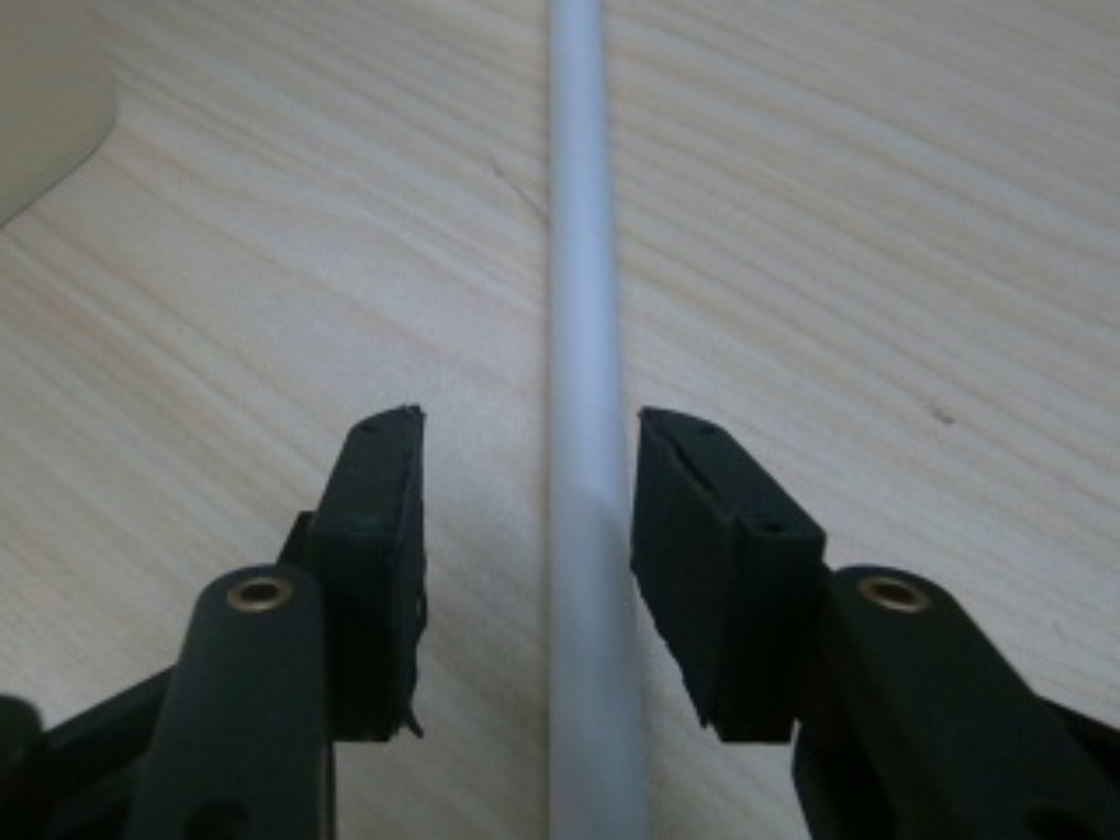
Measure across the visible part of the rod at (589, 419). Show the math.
True size ≈ 1.3 cm
Endpoints: (547, 421), (624, 419)
Apparent size = sqrt((624 - 547)^2 + (421 - 419)^2) = 77 px
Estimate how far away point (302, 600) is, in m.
0.066
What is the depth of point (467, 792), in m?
0.105
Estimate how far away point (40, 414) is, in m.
0.130
